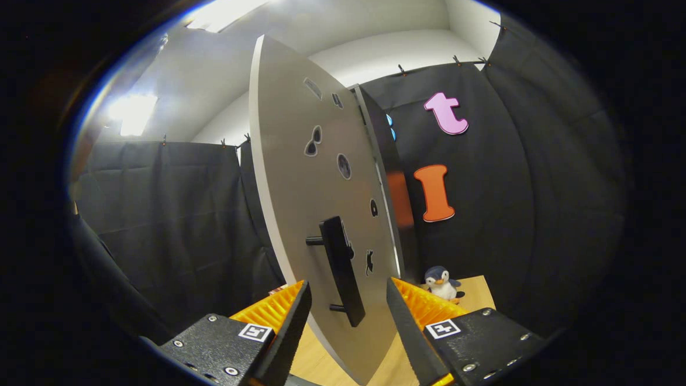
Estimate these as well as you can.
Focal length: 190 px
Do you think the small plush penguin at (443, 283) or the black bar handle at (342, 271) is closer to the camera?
The black bar handle is nearer the lens.

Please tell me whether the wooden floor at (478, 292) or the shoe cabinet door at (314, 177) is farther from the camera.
The wooden floor, I'd say.

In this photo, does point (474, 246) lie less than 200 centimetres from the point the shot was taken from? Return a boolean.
true

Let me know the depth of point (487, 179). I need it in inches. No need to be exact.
Depth: 29 inches.

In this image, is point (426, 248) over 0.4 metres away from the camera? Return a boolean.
true

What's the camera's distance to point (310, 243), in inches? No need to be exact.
It's about 7 inches away.

